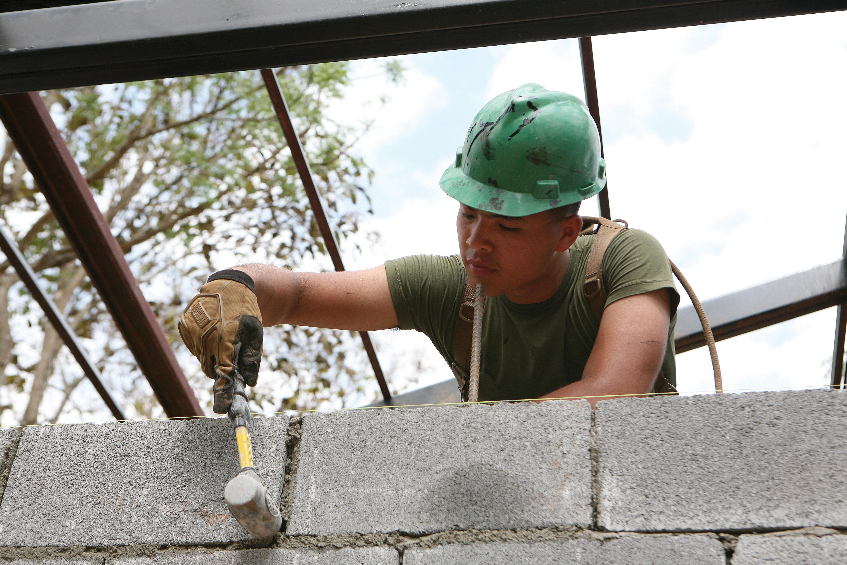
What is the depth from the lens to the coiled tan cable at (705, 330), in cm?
297.1
